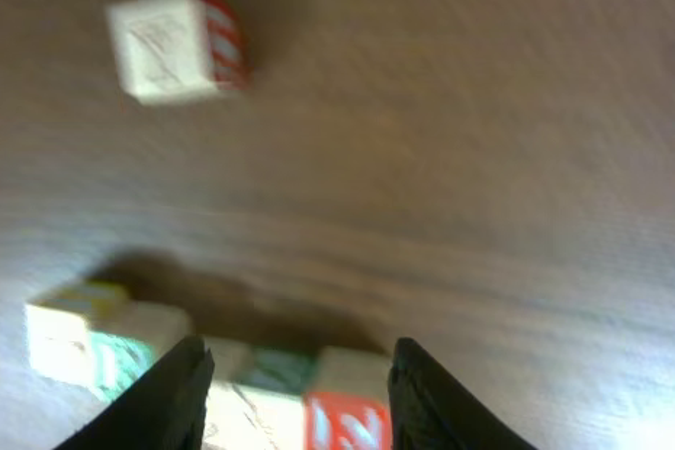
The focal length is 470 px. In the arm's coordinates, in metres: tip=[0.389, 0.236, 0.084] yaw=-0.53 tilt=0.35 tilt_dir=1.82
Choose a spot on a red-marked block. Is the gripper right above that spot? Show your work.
Red-marked block: pixel (347, 418)
Spot straight below the gripper: (357, 237)
Gap right in the image ~ 0.002 m
Gap up in the image ~ -0.057 m
Image right, in the arm's axes = (cos(yaw), sin(yaw)) = (cos(-0.53), sin(-0.53)) = (0.863, -0.506)
Image up, in the arm's axes = (-sin(yaw), cos(yaw)) = (0.506, 0.863)
Move = gap right * image right + gap up * image up = 0.002 * (0.863, -0.506) + (-0.057) * (0.506, 0.863) = (-0.027, -0.050) m
New position = tip + move = (0.389, 0.236) + (-0.027, -0.050) = (0.362, 0.186) m
Distance to move = sqrt((-0.027)**2 + (-0.050)**2) = 0.057 m
Lined up (within 0.02 m)? 0.057 >= 0.02, so no
